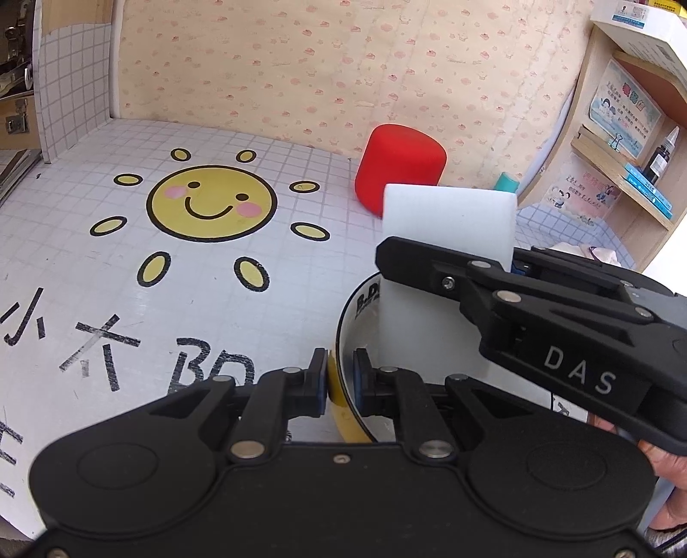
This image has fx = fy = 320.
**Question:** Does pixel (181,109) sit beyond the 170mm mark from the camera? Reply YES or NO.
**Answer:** YES.

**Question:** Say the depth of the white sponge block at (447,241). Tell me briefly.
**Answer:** It's 125mm away.

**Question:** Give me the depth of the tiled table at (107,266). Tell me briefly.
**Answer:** I'd say 186mm.

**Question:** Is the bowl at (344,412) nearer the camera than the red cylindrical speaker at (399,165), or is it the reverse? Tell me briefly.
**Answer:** Pretty sure it's the bowl.

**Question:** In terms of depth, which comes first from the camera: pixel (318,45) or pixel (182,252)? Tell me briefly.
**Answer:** Pixel (182,252) is closer to the camera.

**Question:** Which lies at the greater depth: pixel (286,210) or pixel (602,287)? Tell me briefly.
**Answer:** Farther: pixel (286,210)

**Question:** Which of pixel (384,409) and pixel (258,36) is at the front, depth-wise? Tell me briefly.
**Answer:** It's pixel (384,409).

